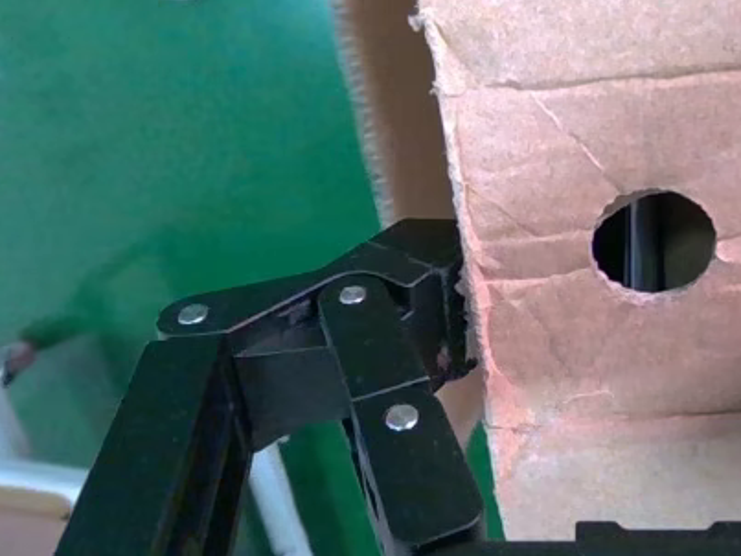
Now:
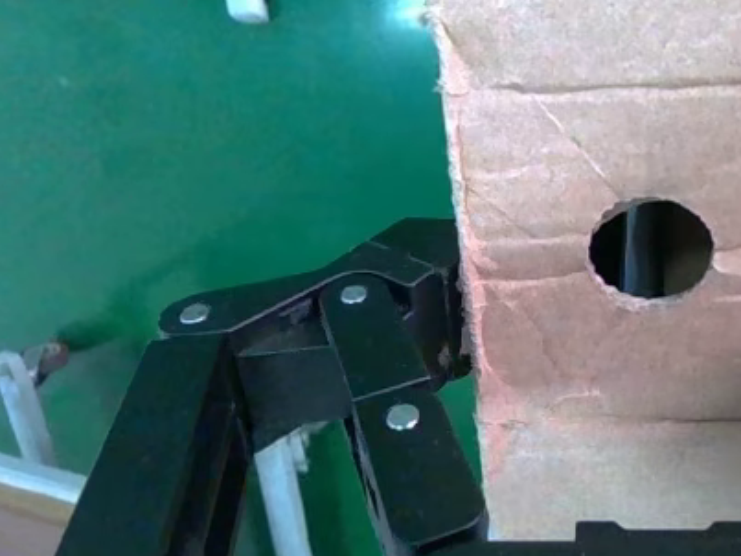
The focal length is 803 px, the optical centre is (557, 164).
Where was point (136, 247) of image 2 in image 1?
[92, 238]
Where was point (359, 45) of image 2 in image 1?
[293, 13]
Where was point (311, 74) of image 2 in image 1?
[250, 46]
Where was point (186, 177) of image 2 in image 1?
[135, 162]
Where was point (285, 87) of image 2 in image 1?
[226, 61]
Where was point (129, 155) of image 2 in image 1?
[74, 145]
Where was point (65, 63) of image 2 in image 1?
out of view
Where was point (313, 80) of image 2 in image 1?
[253, 51]
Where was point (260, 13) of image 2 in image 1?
out of view
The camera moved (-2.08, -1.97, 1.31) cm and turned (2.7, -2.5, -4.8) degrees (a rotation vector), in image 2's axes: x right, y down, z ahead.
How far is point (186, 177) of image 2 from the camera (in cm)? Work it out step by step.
Same point in image 1: (135, 162)
Lens distortion: small
With the camera's turn undone = (135, 162) rotated by (-2.7, 2.5, 4.8) degrees = (179, 166)
Parallax in y = 166 - 177 = -11 px
Pixels from centre = 166 - 164 = 2 px
Depth = (focal length * move down - pixels from centre * move ahead) / parallax = (803 * (-1.97) - 2 * 1.31) / (-11) = (-1581.91 - 2.62) / (-11) = -1584.53 / (-11) = 144.0 cm
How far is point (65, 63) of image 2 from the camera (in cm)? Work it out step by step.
Same point in image 1: out of view, so can't triangulate
Estimated depth ≈ 143.5 cm
